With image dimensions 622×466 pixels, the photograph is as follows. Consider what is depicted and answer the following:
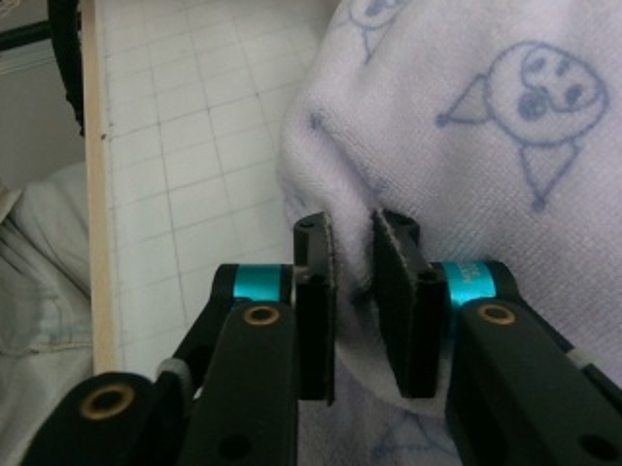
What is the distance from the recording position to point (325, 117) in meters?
0.104

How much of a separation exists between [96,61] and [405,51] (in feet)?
0.615

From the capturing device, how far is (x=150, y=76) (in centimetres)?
21.1

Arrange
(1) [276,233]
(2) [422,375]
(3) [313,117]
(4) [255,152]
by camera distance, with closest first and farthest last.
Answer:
1. (2) [422,375]
2. (3) [313,117]
3. (1) [276,233]
4. (4) [255,152]

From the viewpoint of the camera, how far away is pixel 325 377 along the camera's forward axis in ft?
0.264

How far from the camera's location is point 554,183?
9.7 cm

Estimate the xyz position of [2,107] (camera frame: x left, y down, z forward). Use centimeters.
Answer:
(79.9, -32.5, 108.2)

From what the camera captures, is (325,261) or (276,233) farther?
(276,233)

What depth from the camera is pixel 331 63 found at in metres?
0.112

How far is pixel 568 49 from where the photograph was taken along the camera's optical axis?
82 mm

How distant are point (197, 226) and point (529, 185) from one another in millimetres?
120

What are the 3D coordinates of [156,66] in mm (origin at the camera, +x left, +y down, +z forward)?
(79, -85, 214)

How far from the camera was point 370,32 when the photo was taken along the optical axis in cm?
11.1

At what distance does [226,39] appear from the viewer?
217 mm

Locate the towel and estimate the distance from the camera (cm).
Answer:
[529, 146], 9.0 cm

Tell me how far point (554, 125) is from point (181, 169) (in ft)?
0.469

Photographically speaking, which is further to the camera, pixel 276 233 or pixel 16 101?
pixel 16 101

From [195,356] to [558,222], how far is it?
0.079m
